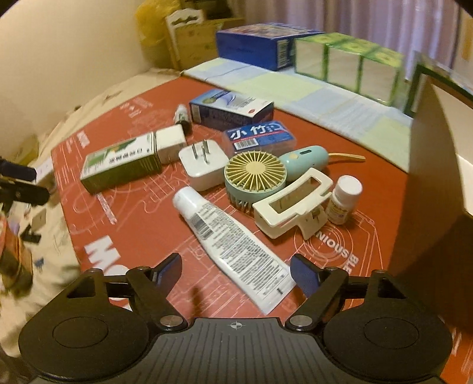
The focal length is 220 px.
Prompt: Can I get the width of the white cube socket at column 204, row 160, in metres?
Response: The white cube socket at column 204, row 160: about 0.048 metres.

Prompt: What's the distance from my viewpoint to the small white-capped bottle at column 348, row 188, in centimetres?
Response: That's 17.6 centimetres.

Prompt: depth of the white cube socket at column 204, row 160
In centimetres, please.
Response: 23.9 centimetres, roughly.

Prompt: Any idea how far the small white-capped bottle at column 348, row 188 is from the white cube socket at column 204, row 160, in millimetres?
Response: Roughly 151 millimetres in a straight line.

